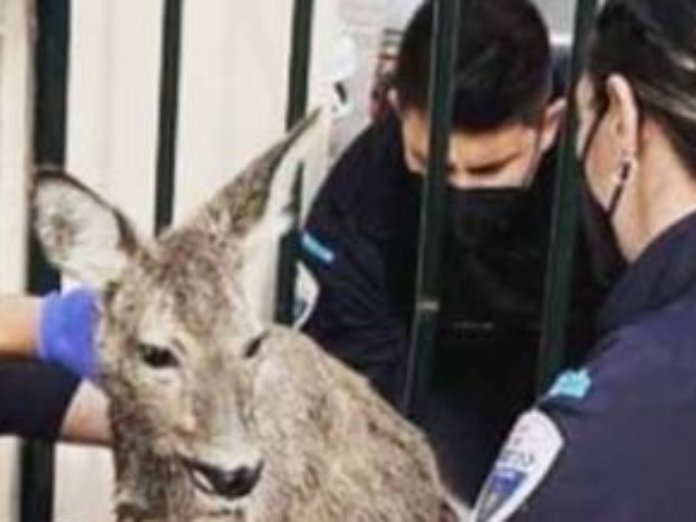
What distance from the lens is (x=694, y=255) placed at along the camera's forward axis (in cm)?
196

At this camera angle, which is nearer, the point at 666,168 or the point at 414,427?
the point at 666,168

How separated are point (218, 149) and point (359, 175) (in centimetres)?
20

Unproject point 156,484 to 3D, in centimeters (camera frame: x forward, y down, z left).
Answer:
(207, 22, 19)

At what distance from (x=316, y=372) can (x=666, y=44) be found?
0.51m

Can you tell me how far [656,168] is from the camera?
6.54 feet

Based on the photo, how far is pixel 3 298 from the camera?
2.04 m

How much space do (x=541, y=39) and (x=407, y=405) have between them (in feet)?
2.00

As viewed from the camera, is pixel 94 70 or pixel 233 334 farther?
pixel 94 70

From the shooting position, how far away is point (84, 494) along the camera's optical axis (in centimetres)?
268

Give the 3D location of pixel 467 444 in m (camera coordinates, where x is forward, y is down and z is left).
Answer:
(2.66, 0.23, -0.15)

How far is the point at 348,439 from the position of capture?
2239 mm

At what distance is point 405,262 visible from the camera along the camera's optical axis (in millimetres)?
2728

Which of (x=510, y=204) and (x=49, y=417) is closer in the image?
(x=49, y=417)

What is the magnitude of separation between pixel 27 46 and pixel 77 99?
0.15 meters

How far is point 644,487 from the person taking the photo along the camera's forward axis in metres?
1.82

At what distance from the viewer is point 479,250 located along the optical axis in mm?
2788

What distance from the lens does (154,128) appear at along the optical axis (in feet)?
8.83

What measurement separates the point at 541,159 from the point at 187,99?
47 centimetres

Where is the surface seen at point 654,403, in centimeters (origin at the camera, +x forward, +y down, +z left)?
(183, 12, -25)

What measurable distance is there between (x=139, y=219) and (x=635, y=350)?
3.22 feet
